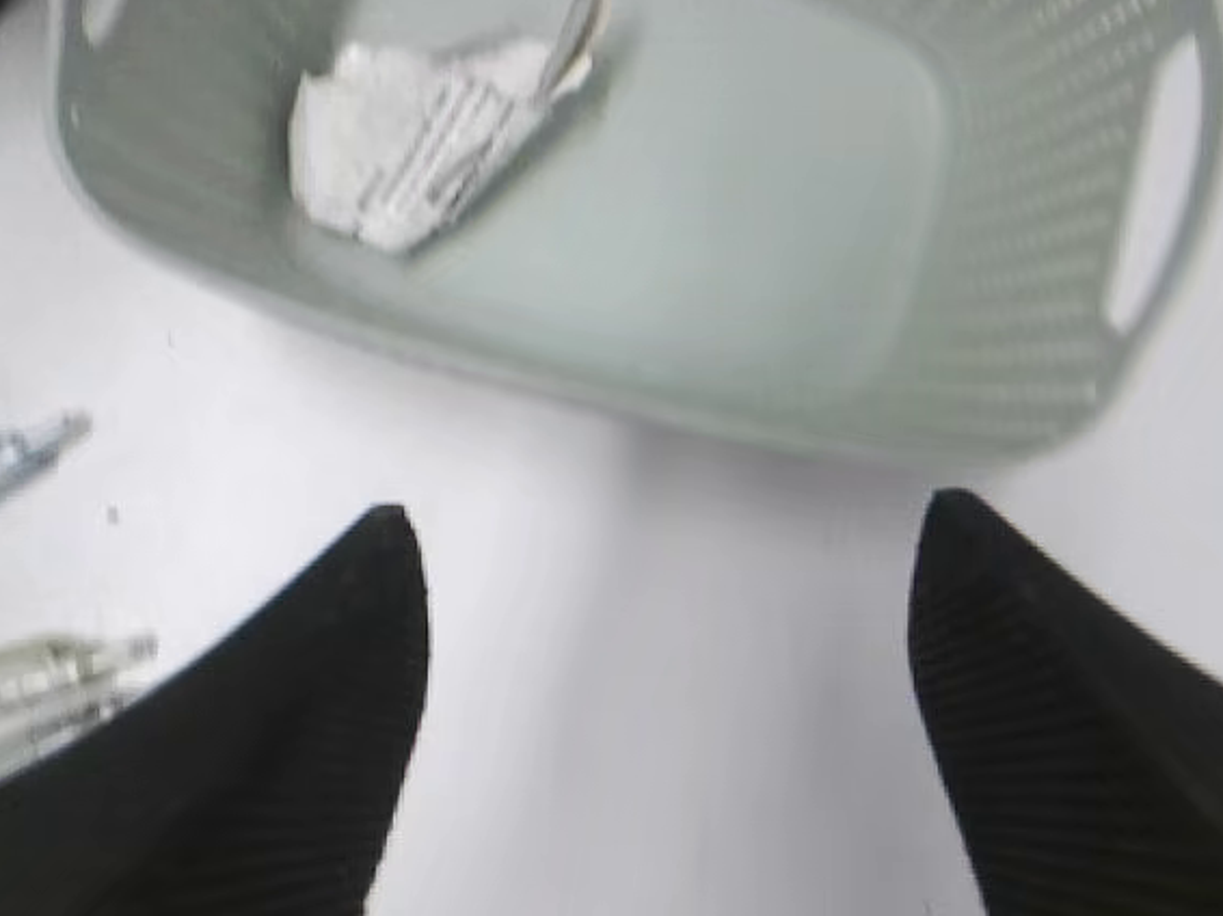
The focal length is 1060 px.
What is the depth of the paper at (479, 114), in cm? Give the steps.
Real size ~ 7.9 cm
Endpoints: (291, 176), (584, 80)
Size in the image = sqrt((584 - 291)**2 + (176 - 80)**2) = 308 px
Depth = focal length * real size / size in the image = 1060 * 7.9 / 308 = 27.2 cm
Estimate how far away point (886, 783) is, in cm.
28.5
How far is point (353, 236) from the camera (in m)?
0.267
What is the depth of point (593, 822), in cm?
27.1
